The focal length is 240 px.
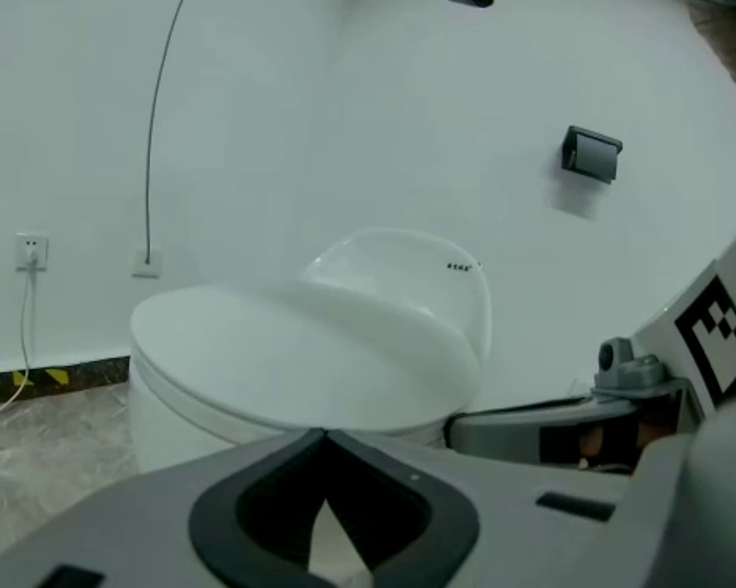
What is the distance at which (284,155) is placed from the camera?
92.0cm

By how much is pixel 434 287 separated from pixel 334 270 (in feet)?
0.734

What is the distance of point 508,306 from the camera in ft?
2.319

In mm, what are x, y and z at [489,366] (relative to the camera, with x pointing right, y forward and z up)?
(393, 718, -223)

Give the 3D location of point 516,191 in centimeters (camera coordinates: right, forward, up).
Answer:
(48.1, 70.4, 33.1)

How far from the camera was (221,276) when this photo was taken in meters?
0.793

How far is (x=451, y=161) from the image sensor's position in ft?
2.589

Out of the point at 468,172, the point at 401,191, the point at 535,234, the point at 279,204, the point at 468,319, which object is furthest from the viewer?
the point at 279,204

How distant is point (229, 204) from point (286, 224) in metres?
0.296

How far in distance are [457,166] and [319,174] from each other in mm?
586

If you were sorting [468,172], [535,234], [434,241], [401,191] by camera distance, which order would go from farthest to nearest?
[401,191], [468,172], [535,234], [434,241]

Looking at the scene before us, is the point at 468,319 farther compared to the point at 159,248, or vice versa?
the point at 159,248

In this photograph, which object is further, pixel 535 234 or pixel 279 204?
pixel 279 204

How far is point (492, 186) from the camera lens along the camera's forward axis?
2.412 ft

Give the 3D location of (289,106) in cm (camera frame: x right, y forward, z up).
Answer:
(-30.8, 86.6, 83.1)

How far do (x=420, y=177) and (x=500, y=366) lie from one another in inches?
27.31

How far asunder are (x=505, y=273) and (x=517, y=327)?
6.60 inches

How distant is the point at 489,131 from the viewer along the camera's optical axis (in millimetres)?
734

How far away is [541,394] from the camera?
2.101 feet

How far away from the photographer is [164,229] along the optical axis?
1.862 ft

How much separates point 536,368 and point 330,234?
0.887 metres

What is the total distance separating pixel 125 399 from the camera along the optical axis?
1.365 feet

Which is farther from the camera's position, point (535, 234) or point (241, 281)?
point (241, 281)
